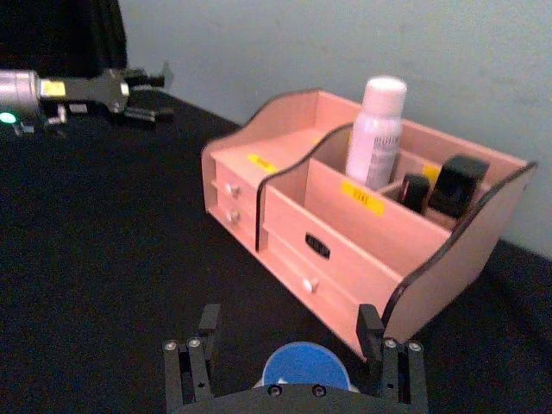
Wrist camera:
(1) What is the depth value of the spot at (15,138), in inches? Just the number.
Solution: 24.2
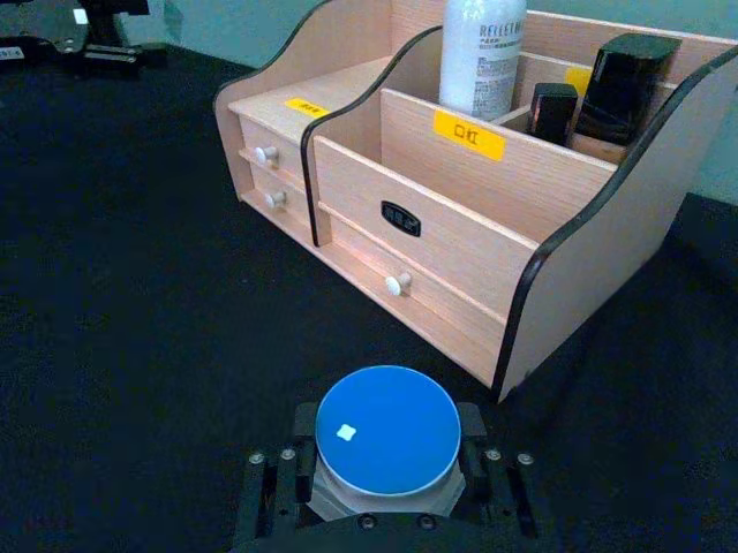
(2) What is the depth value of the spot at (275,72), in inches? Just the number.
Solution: 14.1
